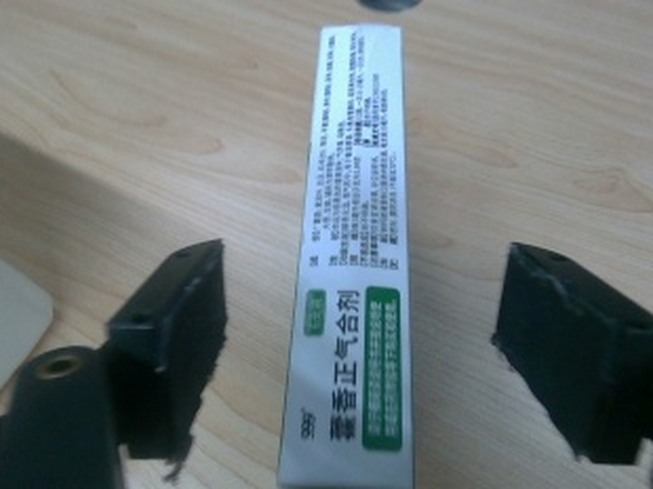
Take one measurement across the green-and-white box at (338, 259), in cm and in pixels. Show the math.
True size ≈ 2.6 cm
Edges: (300, 259), (407, 259)
Size in pixels = 407 - 300 = 107 px
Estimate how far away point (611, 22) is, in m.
0.279
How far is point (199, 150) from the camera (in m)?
0.253
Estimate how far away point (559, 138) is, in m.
0.241
